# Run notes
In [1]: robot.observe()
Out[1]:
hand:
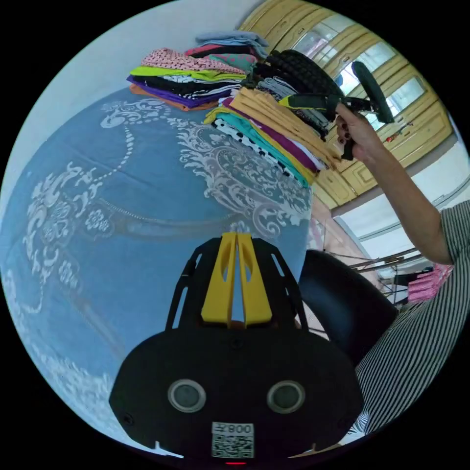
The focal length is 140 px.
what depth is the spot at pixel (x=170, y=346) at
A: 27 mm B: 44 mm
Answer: B
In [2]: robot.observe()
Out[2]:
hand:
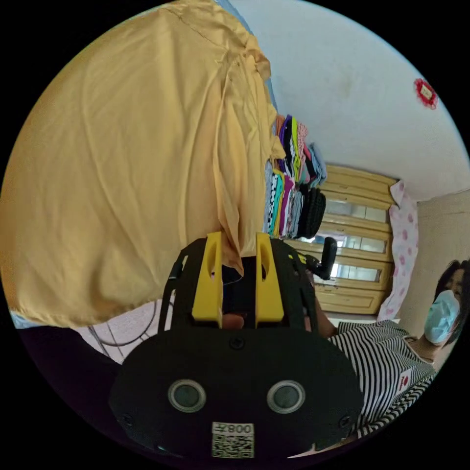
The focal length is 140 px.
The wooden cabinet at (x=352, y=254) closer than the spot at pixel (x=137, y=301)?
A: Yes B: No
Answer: B
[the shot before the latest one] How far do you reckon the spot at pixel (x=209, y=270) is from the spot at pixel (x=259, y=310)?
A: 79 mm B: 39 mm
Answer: B
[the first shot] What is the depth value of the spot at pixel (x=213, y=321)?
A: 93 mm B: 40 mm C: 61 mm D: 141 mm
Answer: C
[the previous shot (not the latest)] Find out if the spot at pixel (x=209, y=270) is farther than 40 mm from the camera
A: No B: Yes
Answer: B
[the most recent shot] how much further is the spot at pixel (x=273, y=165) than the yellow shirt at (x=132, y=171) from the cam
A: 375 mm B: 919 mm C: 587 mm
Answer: C
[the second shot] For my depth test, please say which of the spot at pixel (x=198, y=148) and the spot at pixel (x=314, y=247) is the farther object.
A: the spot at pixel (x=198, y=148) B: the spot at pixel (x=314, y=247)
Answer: B
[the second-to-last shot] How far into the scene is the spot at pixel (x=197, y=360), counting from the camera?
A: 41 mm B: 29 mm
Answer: A
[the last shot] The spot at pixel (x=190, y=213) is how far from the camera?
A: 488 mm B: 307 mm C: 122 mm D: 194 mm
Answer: D
